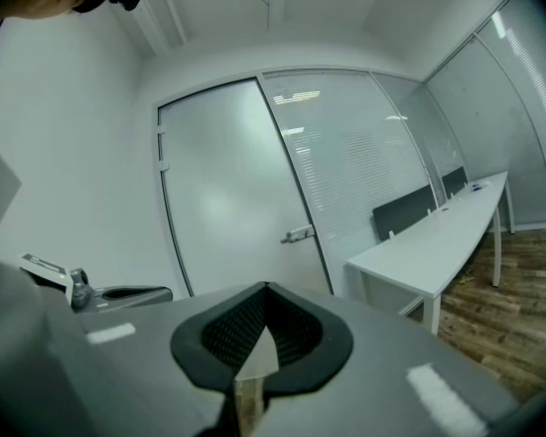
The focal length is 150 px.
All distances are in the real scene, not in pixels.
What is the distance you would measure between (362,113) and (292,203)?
3.261 ft

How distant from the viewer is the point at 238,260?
860mm

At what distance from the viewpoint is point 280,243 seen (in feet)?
2.90

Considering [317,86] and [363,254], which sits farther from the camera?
[317,86]

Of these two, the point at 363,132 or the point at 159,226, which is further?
the point at 363,132

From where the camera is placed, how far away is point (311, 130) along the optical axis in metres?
0.93

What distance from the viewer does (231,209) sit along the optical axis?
34.39 inches

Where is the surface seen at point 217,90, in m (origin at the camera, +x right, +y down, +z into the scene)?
(-0.428, -1.005, 0.908)

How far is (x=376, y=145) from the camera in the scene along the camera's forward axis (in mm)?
962

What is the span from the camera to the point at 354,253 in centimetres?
89.7

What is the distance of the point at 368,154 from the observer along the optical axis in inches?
37.46

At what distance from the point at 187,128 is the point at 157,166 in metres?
0.34

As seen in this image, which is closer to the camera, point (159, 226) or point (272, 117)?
point (159, 226)

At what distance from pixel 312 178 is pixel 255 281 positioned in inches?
28.42

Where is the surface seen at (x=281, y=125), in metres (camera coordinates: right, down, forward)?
(0.062, -0.629, 0.913)

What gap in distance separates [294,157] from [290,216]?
0.37 meters

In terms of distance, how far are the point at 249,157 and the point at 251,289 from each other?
924mm

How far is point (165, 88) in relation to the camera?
864mm

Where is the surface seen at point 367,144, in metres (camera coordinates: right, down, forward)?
(0.723, -0.550, 0.957)

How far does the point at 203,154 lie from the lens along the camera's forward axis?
876 mm

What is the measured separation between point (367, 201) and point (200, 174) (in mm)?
1124
